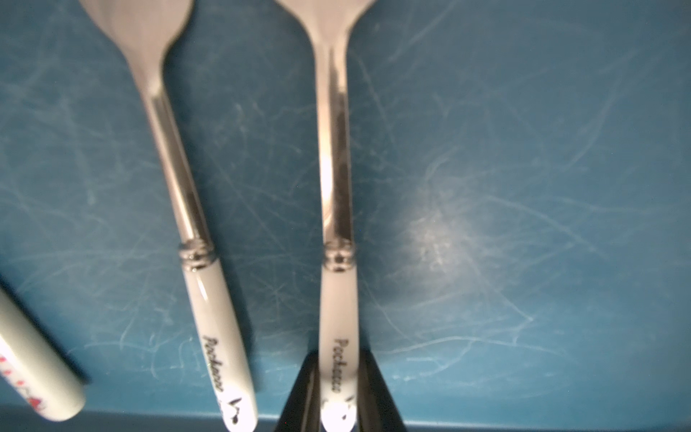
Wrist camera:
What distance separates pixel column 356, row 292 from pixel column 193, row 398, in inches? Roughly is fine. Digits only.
4
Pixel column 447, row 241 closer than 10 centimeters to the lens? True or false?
True.
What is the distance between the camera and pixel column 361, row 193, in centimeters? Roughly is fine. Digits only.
7
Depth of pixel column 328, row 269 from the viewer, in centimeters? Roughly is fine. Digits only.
7
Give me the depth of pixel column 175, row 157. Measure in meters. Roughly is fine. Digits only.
0.06
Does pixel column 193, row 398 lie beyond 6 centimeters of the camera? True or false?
True.
